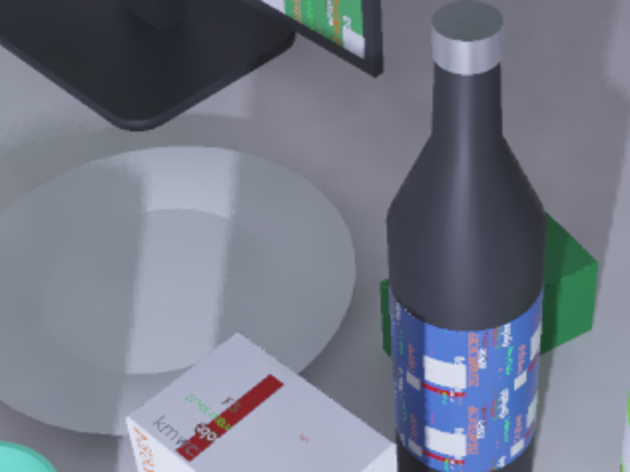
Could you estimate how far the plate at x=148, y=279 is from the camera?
90.1 centimeters
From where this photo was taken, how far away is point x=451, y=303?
64.3 centimeters
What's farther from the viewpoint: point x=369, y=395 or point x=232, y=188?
point x=232, y=188
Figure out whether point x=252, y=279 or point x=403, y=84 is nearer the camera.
point x=252, y=279
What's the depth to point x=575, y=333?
84.1 centimeters
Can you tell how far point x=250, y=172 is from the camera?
95.7 centimeters
